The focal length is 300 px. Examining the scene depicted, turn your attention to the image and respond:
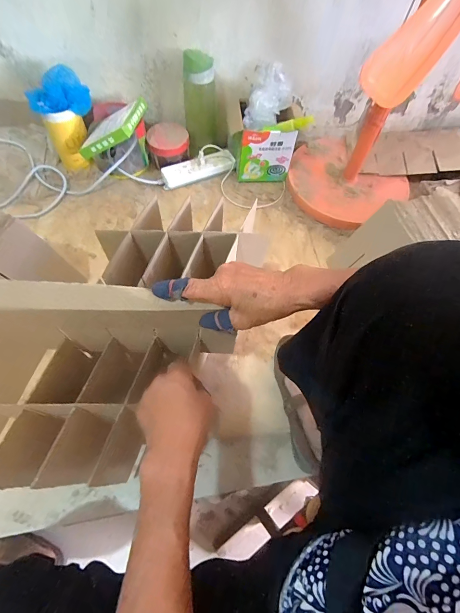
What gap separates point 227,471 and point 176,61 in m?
0.888

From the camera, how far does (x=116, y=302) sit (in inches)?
12.93

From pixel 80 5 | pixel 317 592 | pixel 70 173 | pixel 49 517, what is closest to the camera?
pixel 317 592

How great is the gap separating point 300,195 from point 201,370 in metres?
0.505

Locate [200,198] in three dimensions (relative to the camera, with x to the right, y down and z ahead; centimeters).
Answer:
(-7.5, -27.3, 77.1)

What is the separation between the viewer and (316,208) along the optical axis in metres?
0.750

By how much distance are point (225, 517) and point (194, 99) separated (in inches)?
38.09

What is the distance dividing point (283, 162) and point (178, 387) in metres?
0.665

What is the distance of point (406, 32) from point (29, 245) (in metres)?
0.659

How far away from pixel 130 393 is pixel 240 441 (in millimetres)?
252

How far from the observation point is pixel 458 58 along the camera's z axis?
28.21 inches

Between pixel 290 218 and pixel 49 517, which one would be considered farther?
pixel 290 218

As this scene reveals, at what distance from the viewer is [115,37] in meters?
0.677

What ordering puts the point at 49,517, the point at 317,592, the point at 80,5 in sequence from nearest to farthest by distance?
the point at 317,592
the point at 49,517
the point at 80,5

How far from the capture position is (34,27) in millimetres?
655

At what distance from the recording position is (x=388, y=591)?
0.688ft

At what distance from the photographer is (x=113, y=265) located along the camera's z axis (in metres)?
0.485

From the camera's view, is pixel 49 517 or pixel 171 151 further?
pixel 171 151

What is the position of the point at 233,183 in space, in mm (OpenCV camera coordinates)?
(10, -327, 805)

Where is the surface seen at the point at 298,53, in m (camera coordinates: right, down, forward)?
(0.171, -0.633, 0.761)

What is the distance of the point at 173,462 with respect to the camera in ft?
0.919

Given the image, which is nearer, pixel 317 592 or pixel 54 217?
pixel 317 592

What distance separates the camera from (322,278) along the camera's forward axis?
0.309 meters
